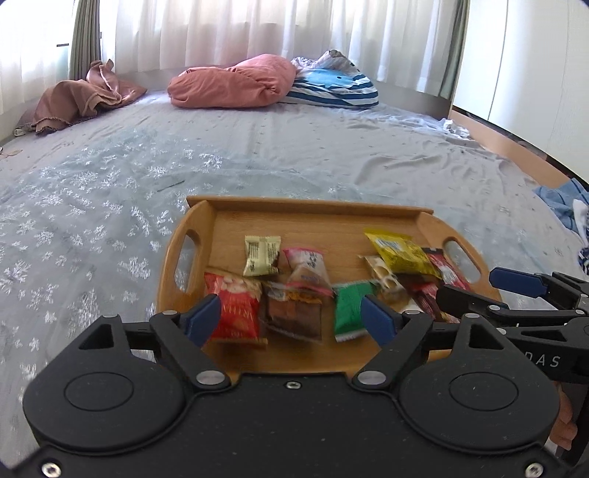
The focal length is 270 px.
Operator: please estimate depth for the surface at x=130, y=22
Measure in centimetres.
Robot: around 104.8 cm
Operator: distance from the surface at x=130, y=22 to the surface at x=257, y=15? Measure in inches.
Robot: around 30.9 in
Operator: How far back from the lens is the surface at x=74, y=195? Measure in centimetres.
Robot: around 36.3 cm
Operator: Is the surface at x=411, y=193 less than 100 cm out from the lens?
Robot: yes
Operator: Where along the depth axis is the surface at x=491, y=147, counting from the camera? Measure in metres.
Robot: around 1.101 m
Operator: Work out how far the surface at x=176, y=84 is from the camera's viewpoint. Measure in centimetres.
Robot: around 91.2 cm
